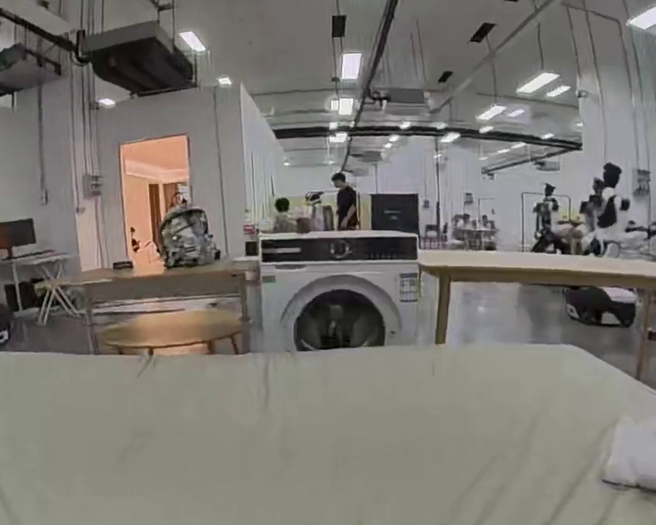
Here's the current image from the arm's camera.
d(the bed seen at (229, 444), pixel (346, 115)):
8.5 meters.
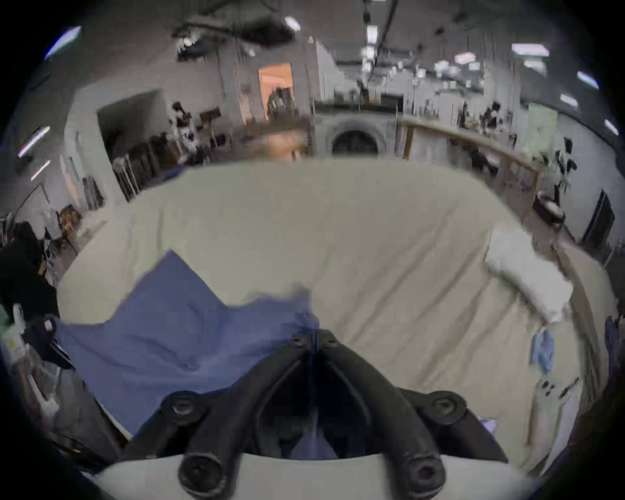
d(the shirt seen at (175, 334), pixel (296, 239)):
0.3 meters.
